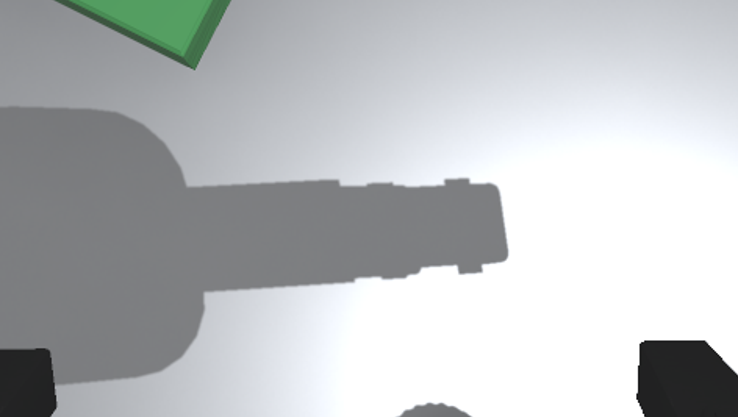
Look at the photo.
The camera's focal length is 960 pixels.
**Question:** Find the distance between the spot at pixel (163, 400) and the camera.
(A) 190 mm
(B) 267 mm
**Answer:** A

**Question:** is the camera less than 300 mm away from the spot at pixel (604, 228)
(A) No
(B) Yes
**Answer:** B

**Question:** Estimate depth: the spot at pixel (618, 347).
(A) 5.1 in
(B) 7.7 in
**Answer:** B

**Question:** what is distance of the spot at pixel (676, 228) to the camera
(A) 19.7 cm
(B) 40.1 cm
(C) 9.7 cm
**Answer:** A

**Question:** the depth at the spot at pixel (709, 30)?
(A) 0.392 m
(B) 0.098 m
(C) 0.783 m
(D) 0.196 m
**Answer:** D

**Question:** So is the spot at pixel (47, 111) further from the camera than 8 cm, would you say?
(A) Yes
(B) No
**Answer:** A

